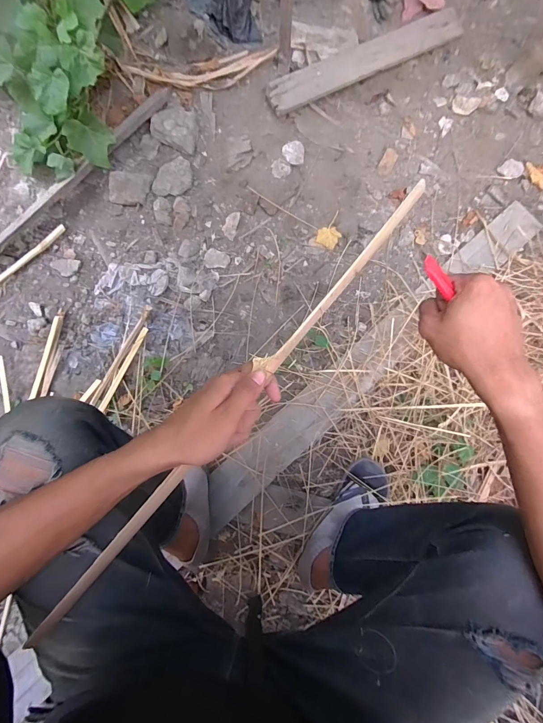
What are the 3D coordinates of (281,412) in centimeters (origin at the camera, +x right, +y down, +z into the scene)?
(2.4, 12.6, 83.2)

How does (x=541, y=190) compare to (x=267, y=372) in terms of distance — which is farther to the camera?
(x=541, y=190)

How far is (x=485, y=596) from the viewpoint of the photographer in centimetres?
31.7

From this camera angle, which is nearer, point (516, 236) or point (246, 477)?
point (246, 477)

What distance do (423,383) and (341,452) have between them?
26.2cm

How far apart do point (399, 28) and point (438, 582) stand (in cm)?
132.8

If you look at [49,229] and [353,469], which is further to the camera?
[49,229]

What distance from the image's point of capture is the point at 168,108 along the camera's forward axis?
0.904m

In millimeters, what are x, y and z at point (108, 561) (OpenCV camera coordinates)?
(-163, 201, 339)

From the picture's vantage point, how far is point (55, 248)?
92.1 cm

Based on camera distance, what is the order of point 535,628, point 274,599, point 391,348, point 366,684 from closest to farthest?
point 535,628 < point 366,684 < point 274,599 < point 391,348

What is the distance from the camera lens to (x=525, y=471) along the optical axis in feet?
0.944

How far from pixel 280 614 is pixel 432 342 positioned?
0.691 m

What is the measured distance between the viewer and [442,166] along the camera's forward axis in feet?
3.110

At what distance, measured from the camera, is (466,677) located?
0.314 m

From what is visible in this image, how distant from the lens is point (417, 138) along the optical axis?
95.2 centimetres

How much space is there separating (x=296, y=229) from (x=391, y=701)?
3.079ft

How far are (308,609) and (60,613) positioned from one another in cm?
55.6

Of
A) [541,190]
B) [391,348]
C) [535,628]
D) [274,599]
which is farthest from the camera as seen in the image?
[541,190]

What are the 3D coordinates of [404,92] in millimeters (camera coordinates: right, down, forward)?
(373, -754, 952)

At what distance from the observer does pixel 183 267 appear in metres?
0.904

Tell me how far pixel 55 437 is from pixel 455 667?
17.67 inches

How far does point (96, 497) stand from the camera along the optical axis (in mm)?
295
